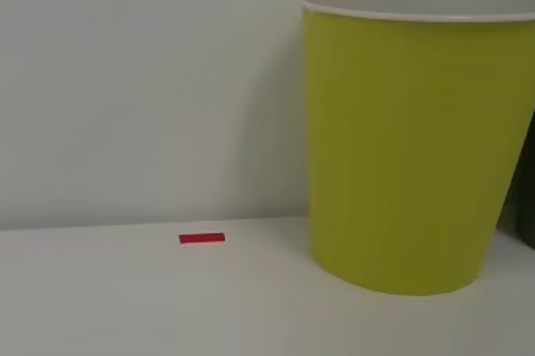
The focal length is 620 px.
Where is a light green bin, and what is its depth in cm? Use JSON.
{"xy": [427, 142], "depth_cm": 45.0}
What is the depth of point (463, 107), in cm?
43.2
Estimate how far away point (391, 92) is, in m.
0.439
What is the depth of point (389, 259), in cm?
51.2
